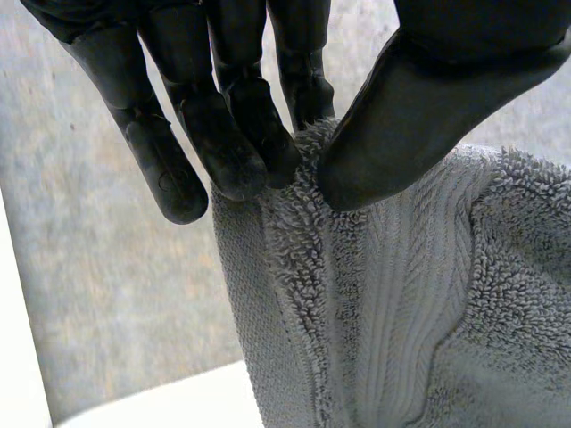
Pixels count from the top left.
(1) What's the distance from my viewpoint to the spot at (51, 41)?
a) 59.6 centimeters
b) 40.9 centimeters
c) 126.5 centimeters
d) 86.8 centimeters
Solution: a)
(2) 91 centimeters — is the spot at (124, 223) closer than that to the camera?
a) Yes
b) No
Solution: a)
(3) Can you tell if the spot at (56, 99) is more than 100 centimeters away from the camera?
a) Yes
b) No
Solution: b)
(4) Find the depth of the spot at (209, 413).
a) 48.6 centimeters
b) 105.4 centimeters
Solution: a)
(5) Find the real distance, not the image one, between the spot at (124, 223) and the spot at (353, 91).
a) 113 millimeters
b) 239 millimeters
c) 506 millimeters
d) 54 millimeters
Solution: c)
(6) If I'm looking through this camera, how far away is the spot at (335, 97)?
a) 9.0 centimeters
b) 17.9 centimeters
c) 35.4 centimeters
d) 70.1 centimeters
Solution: d)
